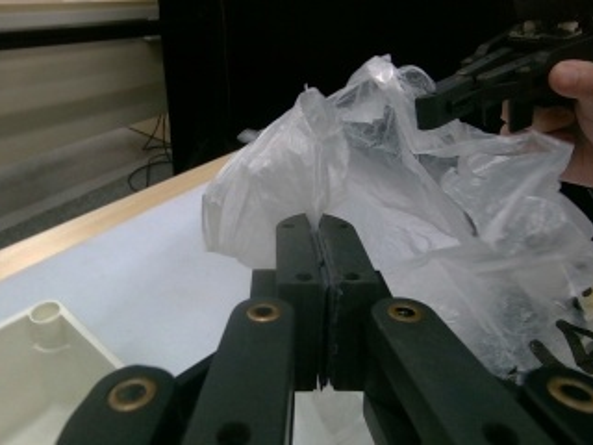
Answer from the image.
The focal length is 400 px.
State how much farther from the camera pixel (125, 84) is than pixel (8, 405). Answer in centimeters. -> 140.8 centimeters, approximately.
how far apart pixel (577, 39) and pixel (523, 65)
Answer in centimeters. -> About 3.4 centimeters.
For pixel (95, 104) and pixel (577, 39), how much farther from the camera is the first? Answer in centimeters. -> by 129.6 centimeters
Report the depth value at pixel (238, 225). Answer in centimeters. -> Pixel (238, 225) sits about 13.9 centimeters away.
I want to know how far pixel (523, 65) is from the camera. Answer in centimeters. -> Estimated at 26.0 centimeters.
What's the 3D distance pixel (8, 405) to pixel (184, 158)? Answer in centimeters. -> Close to 131.5 centimeters.
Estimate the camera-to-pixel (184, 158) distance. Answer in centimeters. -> I'd say 148.0 centimeters.
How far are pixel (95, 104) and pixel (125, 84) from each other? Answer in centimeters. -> Looks like 16.5 centimeters.
